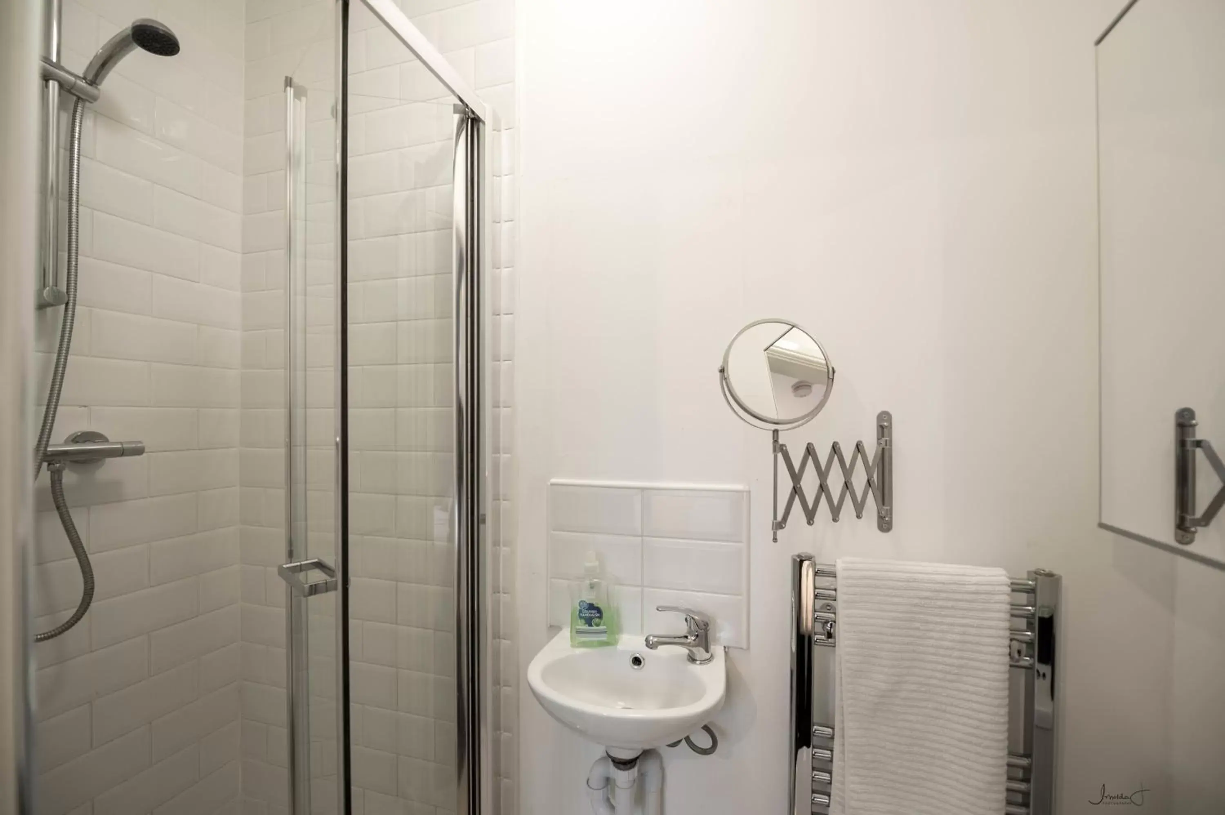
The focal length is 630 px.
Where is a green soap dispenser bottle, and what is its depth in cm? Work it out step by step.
Pixel: (592, 609)
Edges: (589, 552), (593, 647)
Span in pixels = sqrt((593 - 589)^2 + (647 - 552)^2) = 95 px
True span: about 18.5 cm
Distance = focal length * true span / span in pixels = 630 * 18.5 / 95 = 122.7 cm
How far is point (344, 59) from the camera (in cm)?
95.6
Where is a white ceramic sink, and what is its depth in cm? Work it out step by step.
Pixel: (626, 690)
Edges: (528, 683), (722, 700)
Span in pixels = sqrt((722 - 528)^2 + (700 - 683)^2) = 195 px
True span: about 35.7 cm
Distance = focal length * true span / span in pixels = 630 * 35.7 / 195 = 115.3 cm
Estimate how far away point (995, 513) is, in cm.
111.3
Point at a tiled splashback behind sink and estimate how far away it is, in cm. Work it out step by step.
Pixel: (654, 552)
Edges: (549, 525), (747, 576)
Span in pixels = sqrt((747 - 549)^2 + (576 - 525)^2) = 204 px
True span: about 40.2 cm
Distance = focal length * true span / span in pixels = 630 * 40.2 / 204 = 124.1 cm
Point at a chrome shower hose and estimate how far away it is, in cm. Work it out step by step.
Pixel: (60, 379)
Edges: (56, 636), (79, 99)
Span in pixels = sqrt((79 - 56)^2 + (636 - 99)^2) = 537 px
True span: about 95.3 cm
Distance = focal length * true span / span in pixels = 630 * 95.3 / 537 = 111.8 cm
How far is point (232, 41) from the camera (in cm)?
146.5
